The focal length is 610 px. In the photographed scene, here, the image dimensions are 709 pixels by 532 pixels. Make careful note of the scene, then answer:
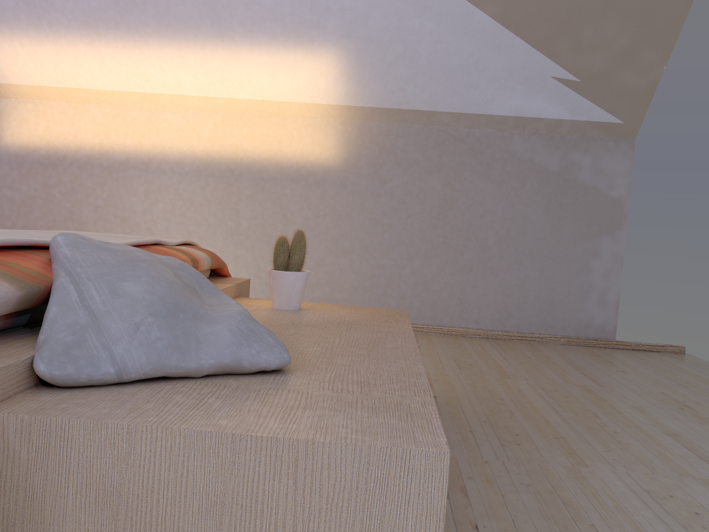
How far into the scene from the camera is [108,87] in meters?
3.63

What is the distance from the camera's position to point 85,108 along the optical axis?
3727mm

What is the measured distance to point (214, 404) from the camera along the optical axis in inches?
37.4

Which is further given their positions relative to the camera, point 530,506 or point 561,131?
point 561,131

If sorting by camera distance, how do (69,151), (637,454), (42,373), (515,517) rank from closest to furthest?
(42,373) → (515,517) → (637,454) → (69,151)

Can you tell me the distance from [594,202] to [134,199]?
2756 millimetres

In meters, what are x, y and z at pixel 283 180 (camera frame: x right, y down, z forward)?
(-0.43, -0.51, 3.69)

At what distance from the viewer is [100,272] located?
1165mm

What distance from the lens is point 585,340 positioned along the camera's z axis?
143 inches

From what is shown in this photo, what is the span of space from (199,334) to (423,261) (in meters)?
2.66

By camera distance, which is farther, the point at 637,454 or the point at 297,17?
the point at 297,17

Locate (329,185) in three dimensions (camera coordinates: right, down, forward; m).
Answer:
(-0.15, -0.48, 3.68)

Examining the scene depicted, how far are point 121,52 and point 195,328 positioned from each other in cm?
286

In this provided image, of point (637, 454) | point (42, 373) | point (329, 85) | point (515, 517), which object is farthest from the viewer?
point (329, 85)

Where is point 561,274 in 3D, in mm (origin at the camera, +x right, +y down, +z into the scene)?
(1232, 51, 3649)

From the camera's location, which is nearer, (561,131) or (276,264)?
(276,264)

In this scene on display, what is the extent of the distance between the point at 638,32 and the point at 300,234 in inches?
87.5

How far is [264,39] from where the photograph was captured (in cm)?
333

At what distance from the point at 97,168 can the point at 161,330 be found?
303 cm

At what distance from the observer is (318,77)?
11.4 ft

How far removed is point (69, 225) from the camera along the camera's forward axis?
148 inches

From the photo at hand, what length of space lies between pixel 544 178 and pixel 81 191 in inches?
110

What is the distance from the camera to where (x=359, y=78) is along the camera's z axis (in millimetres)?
3452
